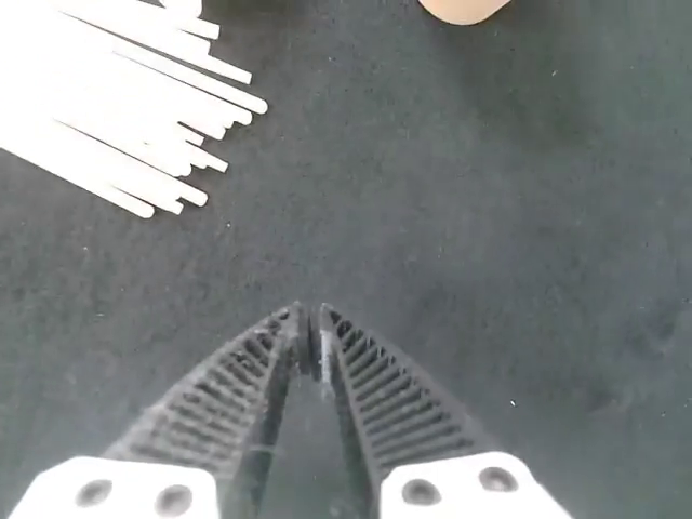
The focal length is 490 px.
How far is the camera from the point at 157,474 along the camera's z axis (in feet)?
0.249

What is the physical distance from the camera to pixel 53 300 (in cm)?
19.1

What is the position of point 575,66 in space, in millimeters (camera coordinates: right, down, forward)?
(118, -94, 246)

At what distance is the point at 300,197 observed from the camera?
0.213 metres

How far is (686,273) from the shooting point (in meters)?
0.253

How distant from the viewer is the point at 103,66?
195mm

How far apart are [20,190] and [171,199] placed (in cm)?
5.6

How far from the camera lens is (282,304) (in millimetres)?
209

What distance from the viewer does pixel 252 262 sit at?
20.8 cm

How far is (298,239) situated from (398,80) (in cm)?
8.7

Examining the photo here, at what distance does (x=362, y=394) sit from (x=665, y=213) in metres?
0.229

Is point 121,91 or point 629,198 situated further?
point 629,198

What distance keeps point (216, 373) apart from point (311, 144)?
135mm

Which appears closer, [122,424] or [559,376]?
[122,424]

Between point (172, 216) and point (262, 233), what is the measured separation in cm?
3.7

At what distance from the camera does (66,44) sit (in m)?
0.193

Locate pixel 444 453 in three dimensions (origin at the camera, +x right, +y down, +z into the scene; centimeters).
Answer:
(1.8, 3.4, 8.4)

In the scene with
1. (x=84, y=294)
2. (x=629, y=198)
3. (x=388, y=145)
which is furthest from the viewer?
(x=629, y=198)

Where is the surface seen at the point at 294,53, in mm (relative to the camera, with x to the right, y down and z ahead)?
(-20, -88, 216)

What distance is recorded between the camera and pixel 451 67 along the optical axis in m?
0.231

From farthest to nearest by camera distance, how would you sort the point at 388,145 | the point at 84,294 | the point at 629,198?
the point at 629,198 → the point at 388,145 → the point at 84,294

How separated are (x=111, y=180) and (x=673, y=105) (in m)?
0.277

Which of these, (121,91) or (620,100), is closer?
(121,91)
